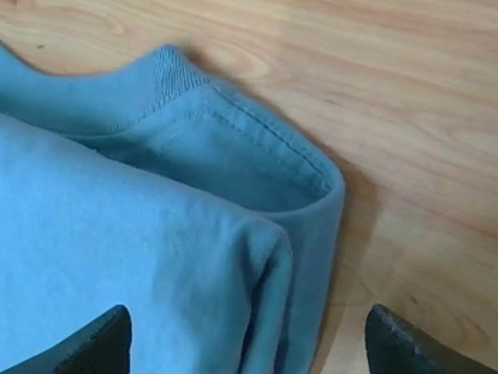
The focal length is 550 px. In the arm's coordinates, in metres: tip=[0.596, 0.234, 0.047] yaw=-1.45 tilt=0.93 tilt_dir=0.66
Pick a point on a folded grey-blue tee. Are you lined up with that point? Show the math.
Folded grey-blue tee: at (48, 262)
Where the gripper would land if lowered straight down: (250, 320)
Gap right in the image ≈ -0.081 m
Gap up in the image ≈ 0.010 m
Image right, in the arm's axes = (cos(yaw), sin(yaw)) = (cos(-1.45), sin(-1.45)) = (0.121, -0.993)
Image up, in the arm's axes = (-sin(yaw), cos(yaw)) = (0.993, 0.121)
Move = gap right × image right + gap up × image up = -0.081 × (0.121, -0.993) + 0.010 × (0.993, 0.121) = (0.000, 0.082) m
New position = tip + move = (0.596, 0.234) + (0.000, 0.082) = (0.596, 0.316) m
Distance to move = √(0.000² + 0.082²) = 0.082 m
Lined up (within 0.02 m)? 0.082 ≥ 0.02, so no
